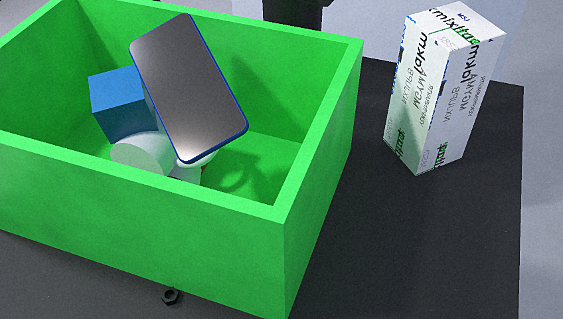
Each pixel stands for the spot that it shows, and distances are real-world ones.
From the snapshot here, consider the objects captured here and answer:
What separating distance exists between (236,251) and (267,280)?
42 mm

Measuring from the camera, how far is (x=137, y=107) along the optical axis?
1.684 feet

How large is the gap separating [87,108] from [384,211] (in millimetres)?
432

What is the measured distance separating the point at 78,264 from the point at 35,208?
82 mm

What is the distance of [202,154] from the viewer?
1.581ft

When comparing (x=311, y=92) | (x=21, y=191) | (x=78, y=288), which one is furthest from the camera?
(x=311, y=92)

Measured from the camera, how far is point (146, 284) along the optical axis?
20.95 inches

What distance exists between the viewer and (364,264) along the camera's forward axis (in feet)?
1.790

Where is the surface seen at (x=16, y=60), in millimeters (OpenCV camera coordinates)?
(-299, -111, 564)

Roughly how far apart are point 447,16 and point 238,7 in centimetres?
75.2

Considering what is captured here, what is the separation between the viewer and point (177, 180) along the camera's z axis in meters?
0.406

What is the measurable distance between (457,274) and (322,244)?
14.6 cm

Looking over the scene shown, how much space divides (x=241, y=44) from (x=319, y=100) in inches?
4.44

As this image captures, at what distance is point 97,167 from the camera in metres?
0.417

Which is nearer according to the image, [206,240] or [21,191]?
[206,240]

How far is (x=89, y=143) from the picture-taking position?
0.675 metres

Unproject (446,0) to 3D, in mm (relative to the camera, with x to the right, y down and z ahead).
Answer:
(338, -325, 1024)

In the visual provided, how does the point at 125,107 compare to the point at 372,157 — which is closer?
the point at 125,107

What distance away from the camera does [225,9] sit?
2279 mm

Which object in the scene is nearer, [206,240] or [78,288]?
[206,240]

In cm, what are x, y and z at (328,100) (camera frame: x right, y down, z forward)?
(4.5, -5.6, 47.3)

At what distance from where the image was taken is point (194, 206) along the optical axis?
1.316 feet

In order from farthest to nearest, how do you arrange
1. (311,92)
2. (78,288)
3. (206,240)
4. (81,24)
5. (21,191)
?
1. (81,24)
2. (311,92)
3. (78,288)
4. (21,191)
5. (206,240)
